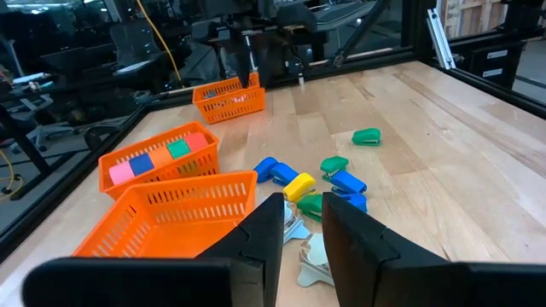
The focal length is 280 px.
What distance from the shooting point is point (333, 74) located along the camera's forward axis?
0.726m

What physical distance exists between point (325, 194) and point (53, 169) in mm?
3347

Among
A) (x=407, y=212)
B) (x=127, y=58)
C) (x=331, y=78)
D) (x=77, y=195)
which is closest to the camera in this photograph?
(x=407, y=212)

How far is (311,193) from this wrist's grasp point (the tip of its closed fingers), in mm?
231

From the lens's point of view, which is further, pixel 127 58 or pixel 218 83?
pixel 127 58

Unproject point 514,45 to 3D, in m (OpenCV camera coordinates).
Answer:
(0.615, -0.285, 0.705)

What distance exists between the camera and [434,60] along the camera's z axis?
68.0 cm

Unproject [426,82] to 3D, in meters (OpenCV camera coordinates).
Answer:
(0.315, -0.155, 0.574)

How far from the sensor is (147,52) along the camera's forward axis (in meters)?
2.434

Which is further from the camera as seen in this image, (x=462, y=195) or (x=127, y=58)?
(x=127, y=58)

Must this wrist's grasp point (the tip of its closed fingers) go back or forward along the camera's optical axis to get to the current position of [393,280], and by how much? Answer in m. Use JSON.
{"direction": "back", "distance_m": 0.057}

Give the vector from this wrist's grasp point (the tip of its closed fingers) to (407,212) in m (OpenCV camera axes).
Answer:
(0.126, 0.039, 0.175)

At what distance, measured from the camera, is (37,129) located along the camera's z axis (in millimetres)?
3126

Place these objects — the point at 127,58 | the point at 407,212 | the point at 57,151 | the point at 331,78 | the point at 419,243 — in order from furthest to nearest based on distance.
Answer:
the point at 57,151
the point at 127,58
the point at 331,78
the point at 407,212
the point at 419,243

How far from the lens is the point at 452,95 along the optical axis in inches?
19.60

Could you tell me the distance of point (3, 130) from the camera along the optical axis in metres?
2.480

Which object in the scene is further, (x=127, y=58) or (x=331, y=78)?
(x=127, y=58)

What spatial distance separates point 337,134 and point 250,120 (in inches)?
7.72

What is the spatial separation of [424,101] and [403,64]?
0.251m

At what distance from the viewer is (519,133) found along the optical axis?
363 millimetres

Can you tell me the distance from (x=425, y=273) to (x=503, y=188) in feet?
1.069

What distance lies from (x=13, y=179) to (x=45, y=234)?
10.082 ft

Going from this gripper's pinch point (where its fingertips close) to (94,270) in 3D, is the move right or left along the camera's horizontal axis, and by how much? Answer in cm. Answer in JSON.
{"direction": "left", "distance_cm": 3.3}

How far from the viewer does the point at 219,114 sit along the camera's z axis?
59.2 cm

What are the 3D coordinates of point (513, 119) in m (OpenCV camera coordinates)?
(0.342, -0.052, 0.393)

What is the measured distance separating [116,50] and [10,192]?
5.307ft

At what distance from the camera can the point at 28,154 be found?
2526 millimetres
